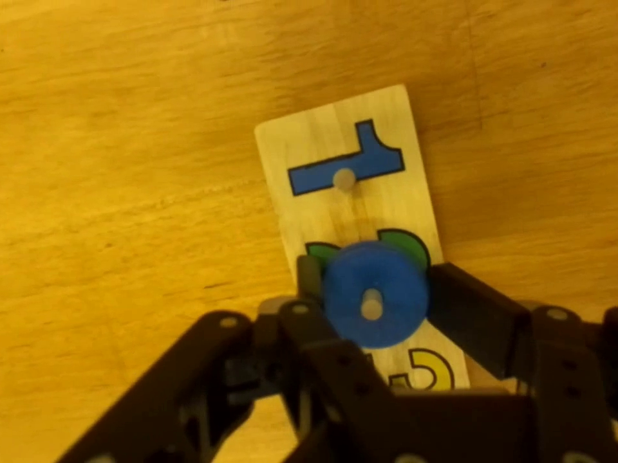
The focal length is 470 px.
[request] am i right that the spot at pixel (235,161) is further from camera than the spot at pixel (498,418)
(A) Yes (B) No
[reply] (A) Yes
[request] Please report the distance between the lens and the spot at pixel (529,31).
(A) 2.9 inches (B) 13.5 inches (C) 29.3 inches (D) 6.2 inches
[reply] (D) 6.2 inches
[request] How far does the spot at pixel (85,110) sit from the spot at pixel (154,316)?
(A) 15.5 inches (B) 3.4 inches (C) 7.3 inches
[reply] (B) 3.4 inches
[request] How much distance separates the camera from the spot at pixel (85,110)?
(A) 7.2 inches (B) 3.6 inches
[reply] (A) 7.2 inches
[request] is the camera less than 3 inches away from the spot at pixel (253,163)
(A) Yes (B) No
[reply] (B) No
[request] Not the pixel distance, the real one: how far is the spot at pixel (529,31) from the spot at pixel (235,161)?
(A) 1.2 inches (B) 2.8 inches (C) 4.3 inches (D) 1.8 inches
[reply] (C) 4.3 inches
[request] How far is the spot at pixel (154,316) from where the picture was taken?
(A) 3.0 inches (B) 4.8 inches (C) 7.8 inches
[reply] (C) 7.8 inches
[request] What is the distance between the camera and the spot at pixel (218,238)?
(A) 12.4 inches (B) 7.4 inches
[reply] (B) 7.4 inches
